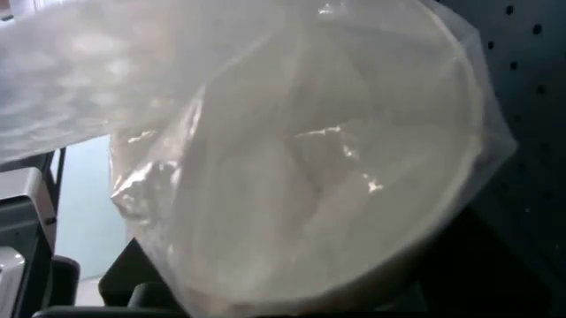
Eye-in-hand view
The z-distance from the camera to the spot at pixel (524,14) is 21 centimetres.
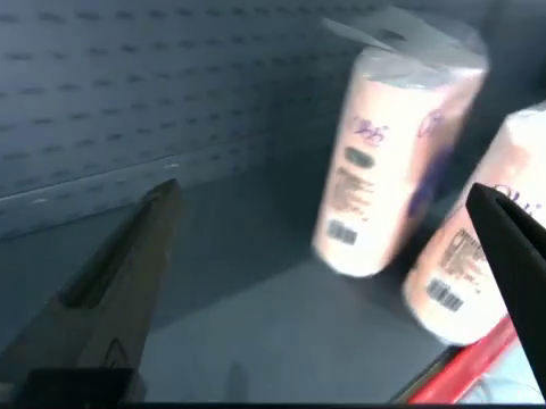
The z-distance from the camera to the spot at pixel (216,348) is 31 centimetres.
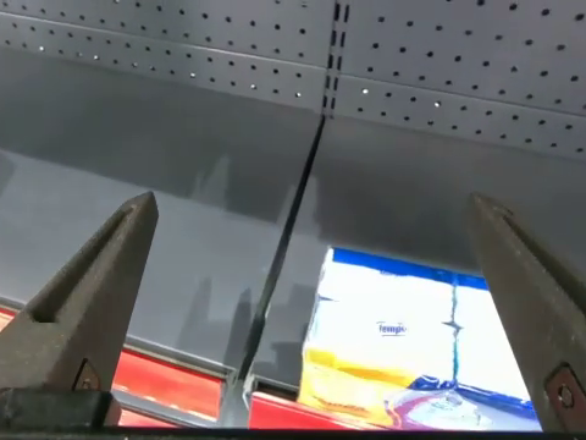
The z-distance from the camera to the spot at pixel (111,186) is 37 centimetres.
